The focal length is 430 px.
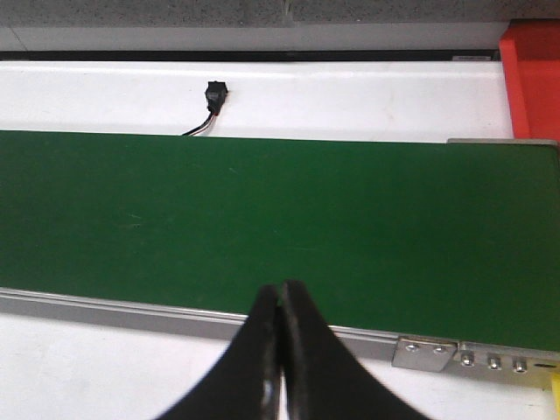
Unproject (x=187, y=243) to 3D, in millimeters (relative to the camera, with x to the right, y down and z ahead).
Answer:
(-66, 32, 315)

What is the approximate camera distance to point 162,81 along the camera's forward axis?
52.1 cm

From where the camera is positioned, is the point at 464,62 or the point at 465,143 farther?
the point at 464,62

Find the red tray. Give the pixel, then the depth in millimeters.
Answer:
(531,79), 438 millimeters

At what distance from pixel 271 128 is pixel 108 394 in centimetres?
28.3

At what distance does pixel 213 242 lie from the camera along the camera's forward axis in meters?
0.312

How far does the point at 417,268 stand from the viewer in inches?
11.02

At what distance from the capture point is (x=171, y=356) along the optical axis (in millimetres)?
340

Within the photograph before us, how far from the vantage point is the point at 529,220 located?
0.942 ft

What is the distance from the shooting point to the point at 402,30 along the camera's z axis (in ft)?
1.508

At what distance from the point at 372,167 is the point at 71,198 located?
24.2 centimetres

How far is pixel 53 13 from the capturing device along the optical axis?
50.2cm

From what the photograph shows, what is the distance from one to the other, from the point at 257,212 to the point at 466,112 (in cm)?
24.8

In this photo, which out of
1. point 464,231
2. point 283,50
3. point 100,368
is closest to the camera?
point 464,231

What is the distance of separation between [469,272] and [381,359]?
90 millimetres

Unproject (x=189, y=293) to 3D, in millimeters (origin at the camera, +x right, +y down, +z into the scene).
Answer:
(-60, 64, 293)

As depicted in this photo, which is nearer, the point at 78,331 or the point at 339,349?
the point at 339,349

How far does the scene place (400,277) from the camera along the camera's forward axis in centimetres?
27.8
